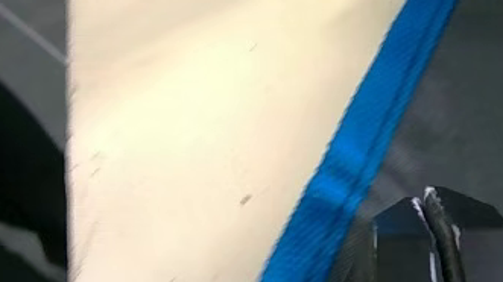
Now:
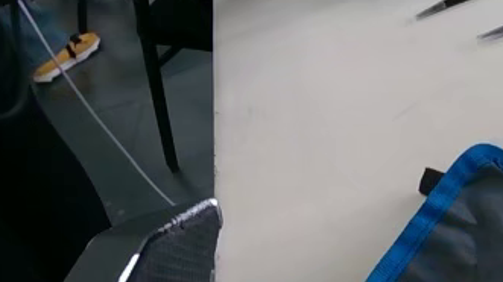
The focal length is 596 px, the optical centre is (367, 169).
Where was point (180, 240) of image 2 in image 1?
on the gripper
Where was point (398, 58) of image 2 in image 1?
out of view
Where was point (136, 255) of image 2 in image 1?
on the gripper
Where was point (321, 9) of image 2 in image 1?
out of view
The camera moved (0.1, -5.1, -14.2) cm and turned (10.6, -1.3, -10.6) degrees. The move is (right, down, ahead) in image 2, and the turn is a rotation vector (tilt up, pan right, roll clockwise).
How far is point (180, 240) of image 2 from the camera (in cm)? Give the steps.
Same point in image 1: it moves with the camera, so can't triangulate
Depth ≈ 8.3 cm
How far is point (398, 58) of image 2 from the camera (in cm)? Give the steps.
Same point in image 1: out of view, so can't triangulate
Depth ≈ 38.7 cm
